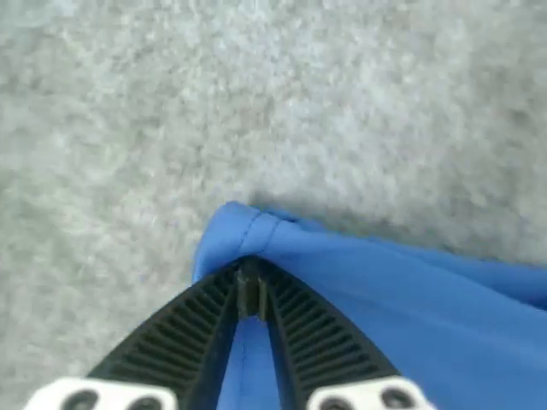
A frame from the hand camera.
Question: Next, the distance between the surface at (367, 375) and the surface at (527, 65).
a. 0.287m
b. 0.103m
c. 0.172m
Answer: b.

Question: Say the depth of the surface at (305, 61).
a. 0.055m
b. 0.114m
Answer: b.

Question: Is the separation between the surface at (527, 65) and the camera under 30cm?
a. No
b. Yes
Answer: b.

